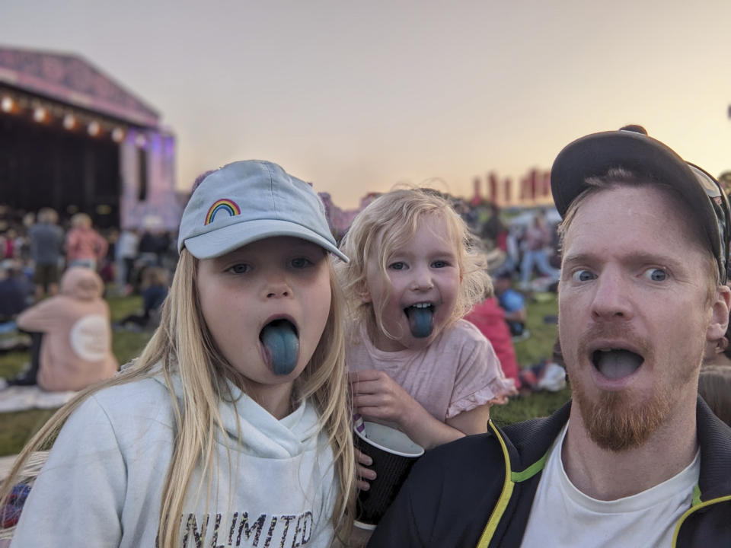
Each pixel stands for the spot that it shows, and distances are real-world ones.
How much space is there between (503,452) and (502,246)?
24.2 ft

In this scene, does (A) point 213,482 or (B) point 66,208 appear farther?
(B) point 66,208

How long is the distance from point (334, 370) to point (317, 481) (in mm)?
298

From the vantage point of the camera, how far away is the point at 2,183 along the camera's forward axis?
2128 centimetres

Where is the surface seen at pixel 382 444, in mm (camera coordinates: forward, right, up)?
(1646, 49, -488)

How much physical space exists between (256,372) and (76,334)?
4.80 meters

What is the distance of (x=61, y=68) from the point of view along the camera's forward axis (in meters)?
16.8

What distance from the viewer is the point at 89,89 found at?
57.5 feet

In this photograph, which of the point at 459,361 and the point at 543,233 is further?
the point at 543,233

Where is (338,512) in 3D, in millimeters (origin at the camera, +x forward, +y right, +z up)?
(1482, -70, -614)

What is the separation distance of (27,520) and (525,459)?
109 centimetres

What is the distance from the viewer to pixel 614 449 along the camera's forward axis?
47.1 inches

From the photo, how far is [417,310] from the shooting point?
70.8 inches

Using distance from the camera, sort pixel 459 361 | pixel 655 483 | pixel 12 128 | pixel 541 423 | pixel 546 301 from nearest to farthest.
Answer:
1. pixel 655 483
2. pixel 541 423
3. pixel 459 361
4. pixel 546 301
5. pixel 12 128

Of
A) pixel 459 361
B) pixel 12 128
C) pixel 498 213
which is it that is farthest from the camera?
pixel 12 128

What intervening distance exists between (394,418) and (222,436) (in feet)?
1.63

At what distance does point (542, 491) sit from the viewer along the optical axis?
1.32 meters

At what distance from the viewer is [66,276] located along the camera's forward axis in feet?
18.2

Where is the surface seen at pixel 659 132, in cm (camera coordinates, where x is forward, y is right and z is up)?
(137, 70, 34)

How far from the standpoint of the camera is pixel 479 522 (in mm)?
1304

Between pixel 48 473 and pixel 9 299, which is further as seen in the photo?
pixel 9 299

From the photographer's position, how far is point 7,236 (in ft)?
51.0

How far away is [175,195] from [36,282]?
7.42m
